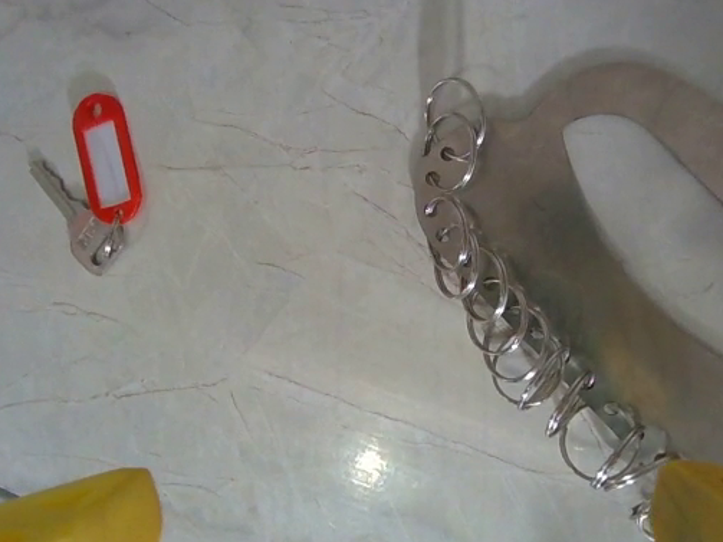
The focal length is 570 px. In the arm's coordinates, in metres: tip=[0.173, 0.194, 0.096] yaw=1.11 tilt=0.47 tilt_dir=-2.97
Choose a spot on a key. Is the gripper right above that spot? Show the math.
Key: at (95, 242)
Where the gripper would land: (483, 373)
Offset right in the image ≈ -0.148 m
Offset up in the image ≈ 0.042 m
Image right, in the arm's axes = (cos(yaw), sin(yaw)) = (cos(1.11), sin(1.11)) = (0.445, 0.896)
Image up, in the arm's axes = (-sin(yaw), cos(yaw)) = (-0.896, 0.445)
Move = offset right × image right + offset up × image up = -0.148 × (0.445, 0.896) + 0.042 × (-0.896, 0.445) = (-0.103, -0.114) m
Target = tip + move = (0.173, 0.194) + (-0.103, -0.114) = (0.070, 0.080) m
Distance to move = √((-0.103)² + (-0.114)²) = 0.154 m
Lined up (within 0.02 m)? 0.154 ≥ 0.02, so no
